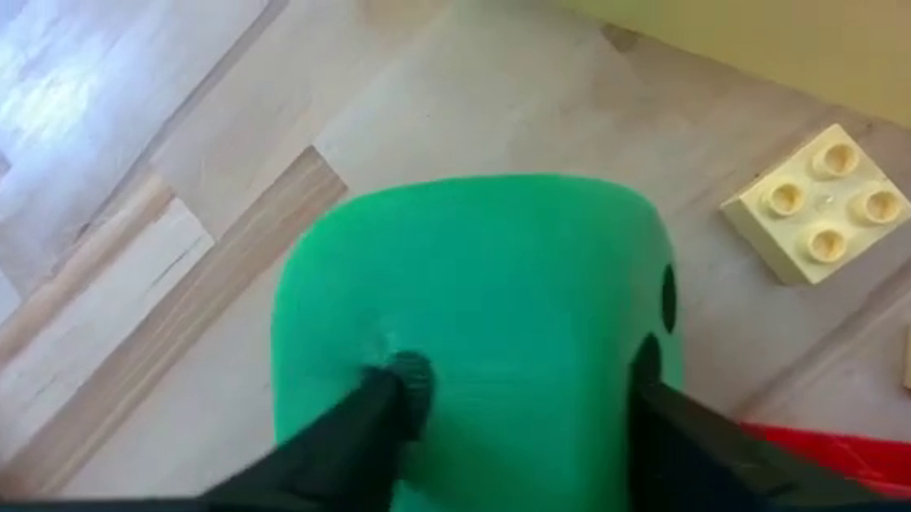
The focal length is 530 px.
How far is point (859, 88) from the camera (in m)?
0.139
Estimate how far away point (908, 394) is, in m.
0.145
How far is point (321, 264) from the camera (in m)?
0.101
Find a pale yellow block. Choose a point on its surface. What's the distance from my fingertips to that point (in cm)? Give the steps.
Where the fingertips would meet: pixel (508, 388), depth ≈ 11.0 cm
Pale yellow block: pixel (824, 204), depth ≈ 12.9 cm
Ahead = object depth - fingertip depth = 12.9 - 11.0 = 1.9 cm
Right of the fingertips ≈ 8.0 cm
Down from the fingertips ≈ -4.2 cm
Straight-line distance = sqrt(ahead^2 + right^2 + down^2) = sqrt(1.9^2 + 8.0^2 + (-4.2)^2) = 9.2 cm
